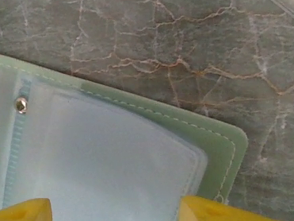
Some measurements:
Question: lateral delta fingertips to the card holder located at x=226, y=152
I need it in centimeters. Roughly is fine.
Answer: Roughly 4 centimeters right.

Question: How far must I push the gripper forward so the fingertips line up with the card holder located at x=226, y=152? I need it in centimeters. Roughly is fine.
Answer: Approximately 2 centimeters.

